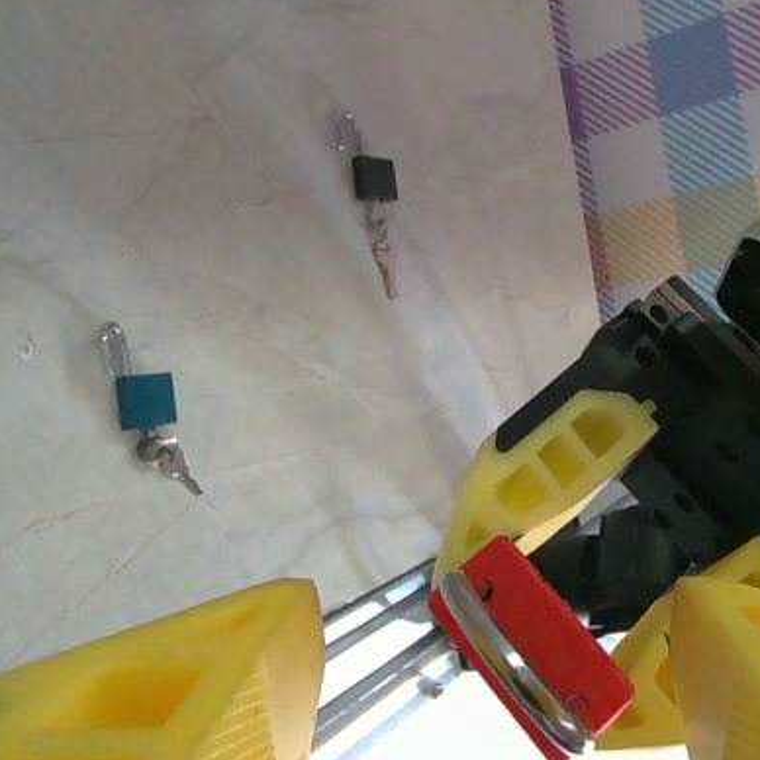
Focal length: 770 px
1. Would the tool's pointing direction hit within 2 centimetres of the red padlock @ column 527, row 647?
no
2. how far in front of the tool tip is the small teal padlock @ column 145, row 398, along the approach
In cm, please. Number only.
23
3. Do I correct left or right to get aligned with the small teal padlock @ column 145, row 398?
left
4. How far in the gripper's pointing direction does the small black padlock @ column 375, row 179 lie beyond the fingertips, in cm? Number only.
43
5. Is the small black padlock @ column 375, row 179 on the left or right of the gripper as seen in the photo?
left
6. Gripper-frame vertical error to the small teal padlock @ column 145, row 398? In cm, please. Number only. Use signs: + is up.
-11
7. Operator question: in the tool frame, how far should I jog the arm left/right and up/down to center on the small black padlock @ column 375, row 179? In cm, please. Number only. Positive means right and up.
(-7, -6)
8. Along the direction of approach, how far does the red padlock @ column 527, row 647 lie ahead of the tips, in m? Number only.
0.03
